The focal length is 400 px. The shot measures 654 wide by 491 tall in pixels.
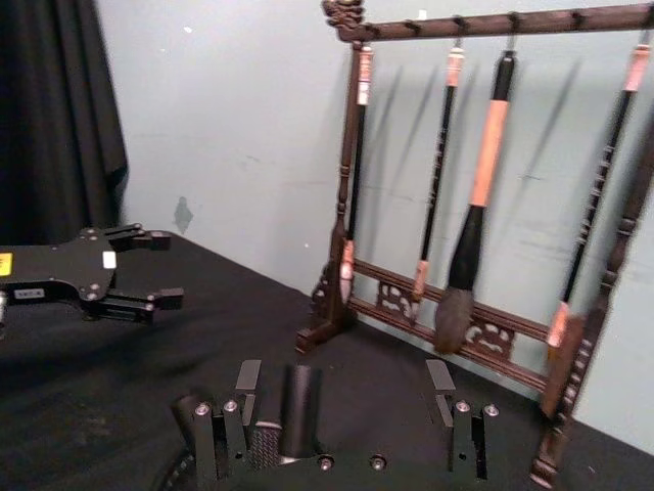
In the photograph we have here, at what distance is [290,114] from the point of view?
1.793ft

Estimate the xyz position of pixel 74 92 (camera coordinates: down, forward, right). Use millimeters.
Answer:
(-321, 835, -525)

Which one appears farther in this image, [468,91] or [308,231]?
[308,231]

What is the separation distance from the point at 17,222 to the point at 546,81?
39.55 inches

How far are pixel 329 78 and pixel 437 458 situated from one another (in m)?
0.42

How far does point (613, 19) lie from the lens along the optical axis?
255mm

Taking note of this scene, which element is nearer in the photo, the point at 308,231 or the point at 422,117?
the point at 422,117

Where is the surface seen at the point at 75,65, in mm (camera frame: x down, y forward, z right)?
(-370, 819, -513)

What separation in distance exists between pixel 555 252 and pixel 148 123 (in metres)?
0.76

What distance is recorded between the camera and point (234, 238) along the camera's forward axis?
2.267ft

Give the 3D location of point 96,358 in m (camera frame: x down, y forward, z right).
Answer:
(0.118, 0.419, -0.239)

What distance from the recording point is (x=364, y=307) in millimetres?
443

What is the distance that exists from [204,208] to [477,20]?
0.56 m

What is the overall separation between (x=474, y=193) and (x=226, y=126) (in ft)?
1.48

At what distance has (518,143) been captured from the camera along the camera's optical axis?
36.3 cm

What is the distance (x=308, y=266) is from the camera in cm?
58.3

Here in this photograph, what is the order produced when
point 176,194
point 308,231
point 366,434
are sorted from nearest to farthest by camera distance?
point 366,434 < point 308,231 < point 176,194

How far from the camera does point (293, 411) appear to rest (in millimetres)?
204

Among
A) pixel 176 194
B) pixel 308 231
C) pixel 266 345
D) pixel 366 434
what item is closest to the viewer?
pixel 366 434

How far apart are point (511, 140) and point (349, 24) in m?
0.19

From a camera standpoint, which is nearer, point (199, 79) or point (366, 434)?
point (366, 434)

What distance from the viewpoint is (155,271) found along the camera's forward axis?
2.097 feet

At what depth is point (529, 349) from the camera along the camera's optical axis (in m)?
0.39
